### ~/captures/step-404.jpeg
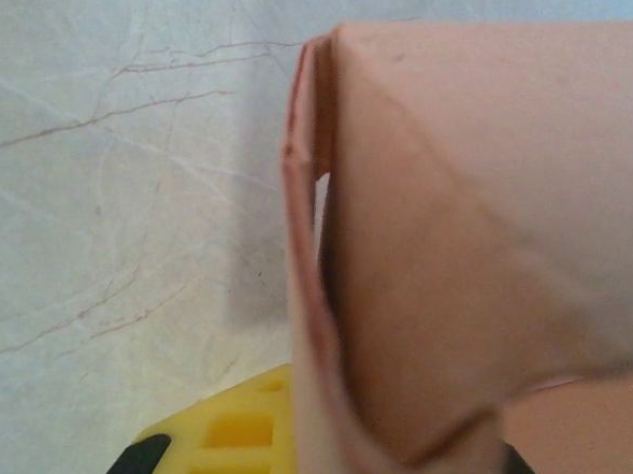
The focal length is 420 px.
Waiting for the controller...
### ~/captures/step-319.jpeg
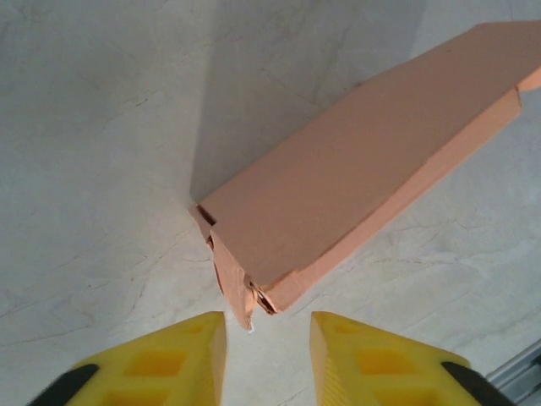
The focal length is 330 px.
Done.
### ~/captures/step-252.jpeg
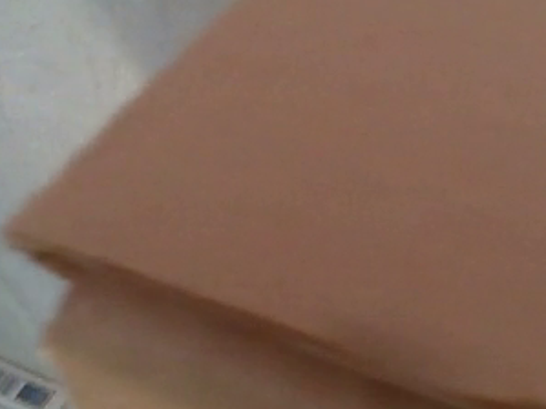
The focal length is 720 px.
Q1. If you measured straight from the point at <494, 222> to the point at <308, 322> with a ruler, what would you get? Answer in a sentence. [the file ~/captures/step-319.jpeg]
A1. The point at <308, 322> lies at a distance from the point at <494, 222> of about 19.1 cm.

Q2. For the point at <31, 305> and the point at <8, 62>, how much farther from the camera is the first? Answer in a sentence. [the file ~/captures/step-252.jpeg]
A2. The front-to-back separation from the point at <8, 62> back to the point at <31, 305> is 9.1 cm.

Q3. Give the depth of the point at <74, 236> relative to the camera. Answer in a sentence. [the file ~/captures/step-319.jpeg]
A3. The distance between the lens and the point at <74, 236> is 19.9 cm.

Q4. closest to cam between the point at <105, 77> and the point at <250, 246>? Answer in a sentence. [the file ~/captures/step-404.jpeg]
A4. Weighing the point at <105, 77> against the point at <250, 246> for camera distance, the nearer is the point at <105, 77>.

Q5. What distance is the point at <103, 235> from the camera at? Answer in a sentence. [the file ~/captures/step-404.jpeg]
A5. The point at <103, 235> lies at roughly 7.5 cm from the camera.

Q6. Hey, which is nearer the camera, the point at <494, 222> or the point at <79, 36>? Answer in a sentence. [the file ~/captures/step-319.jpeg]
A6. Of the point at <494, 222> and the point at <79, 36>, the one in front from the camera's view is the point at <79, 36>.

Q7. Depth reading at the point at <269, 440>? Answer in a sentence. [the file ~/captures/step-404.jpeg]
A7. Relative to the camera, the point at <269, 440> sits at a depth of 6.9 cm.

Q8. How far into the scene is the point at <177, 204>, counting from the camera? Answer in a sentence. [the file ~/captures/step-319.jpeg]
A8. In camera coordinates, the point at <177, 204> has a depth of 21.4 cm.

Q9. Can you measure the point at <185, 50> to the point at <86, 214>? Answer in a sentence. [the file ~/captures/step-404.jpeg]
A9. In the real scene, the point at <185, 50> and the point at <86, 214> are separated by 3.5 cm, point to point.

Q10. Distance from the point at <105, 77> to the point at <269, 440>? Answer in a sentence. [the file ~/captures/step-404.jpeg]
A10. The straight-line distance between the point at <269, 440> and the point at <105, 77> is 6.7 cm.

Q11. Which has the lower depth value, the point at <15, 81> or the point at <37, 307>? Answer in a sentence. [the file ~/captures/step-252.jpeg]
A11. Comparing the point at <15, 81> and the point at <37, 307>, the smaller distance from the camera belongs to the point at <15, 81>.

